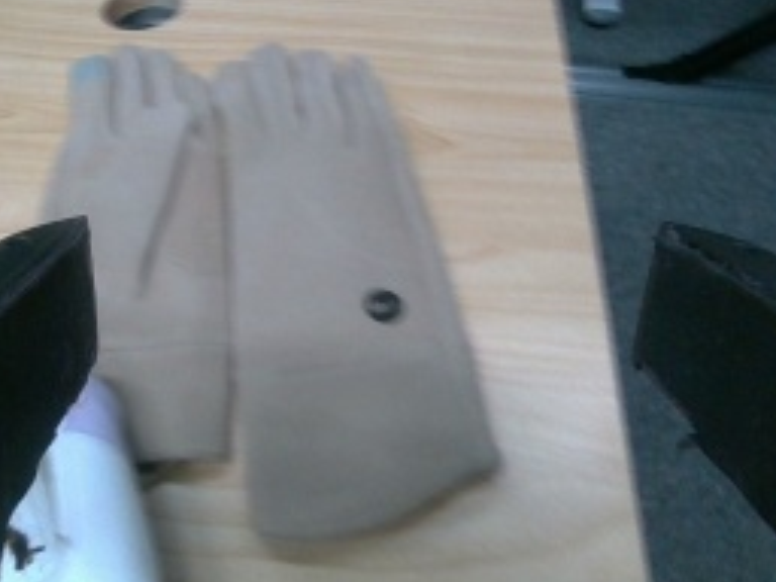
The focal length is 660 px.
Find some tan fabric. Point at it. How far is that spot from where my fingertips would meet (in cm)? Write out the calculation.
Where the fingertips would meet: pixel (351, 262), depth ~ 11.2 cm
Tan fabric: pixel (359, 401), depth ~ 23.0 cm
Forward = object depth - fingertip depth = 23.0 - 11.2 = 11.8 cm
Right of the fingertips ~ 1.2 cm
Down from the fingertips ~ 5.6 cm
Distance = sqrt(forward**2 + right**2 + down**2) = sqrt(11.8**2 + 1.2**2 + 5.6**2) = 13.1 cm
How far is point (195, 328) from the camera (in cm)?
25.3
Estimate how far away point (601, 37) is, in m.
1.32
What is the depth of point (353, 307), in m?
0.25
